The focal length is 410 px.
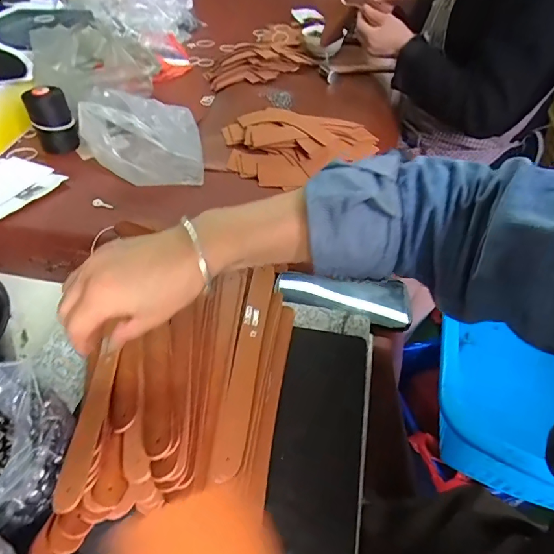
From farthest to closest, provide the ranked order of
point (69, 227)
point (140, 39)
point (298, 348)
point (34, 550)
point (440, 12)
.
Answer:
1. point (140, 39)
2. point (440, 12)
3. point (69, 227)
4. point (298, 348)
5. point (34, 550)

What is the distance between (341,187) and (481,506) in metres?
0.335

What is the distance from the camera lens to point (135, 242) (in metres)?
0.273

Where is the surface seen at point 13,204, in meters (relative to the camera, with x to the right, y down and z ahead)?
(-0.418, -0.116, 0.658)

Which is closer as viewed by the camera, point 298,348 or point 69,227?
point 298,348

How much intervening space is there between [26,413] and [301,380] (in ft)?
0.673

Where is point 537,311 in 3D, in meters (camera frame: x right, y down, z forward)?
(0.156, 0.020, 0.249)

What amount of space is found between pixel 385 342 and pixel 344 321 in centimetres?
10.9

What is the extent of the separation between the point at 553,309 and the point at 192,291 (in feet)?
0.727

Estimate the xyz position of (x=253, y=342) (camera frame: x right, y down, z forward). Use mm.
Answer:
(-20, 57, 360)

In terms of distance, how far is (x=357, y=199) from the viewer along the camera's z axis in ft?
0.905

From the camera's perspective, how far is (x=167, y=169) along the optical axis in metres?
0.758

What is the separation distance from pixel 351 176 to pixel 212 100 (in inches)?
30.53

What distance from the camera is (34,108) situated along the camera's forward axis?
724 millimetres

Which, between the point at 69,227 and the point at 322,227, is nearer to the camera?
the point at 322,227

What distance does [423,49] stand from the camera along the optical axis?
766 mm

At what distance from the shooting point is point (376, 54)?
83.2 centimetres

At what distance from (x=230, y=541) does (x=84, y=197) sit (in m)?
0.647

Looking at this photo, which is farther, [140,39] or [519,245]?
[140,39]

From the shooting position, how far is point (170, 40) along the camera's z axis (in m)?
1.090

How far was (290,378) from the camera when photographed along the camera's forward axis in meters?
0.356

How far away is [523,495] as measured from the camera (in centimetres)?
58.6

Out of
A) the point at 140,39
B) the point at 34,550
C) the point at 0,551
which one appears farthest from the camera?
the point at 140,39
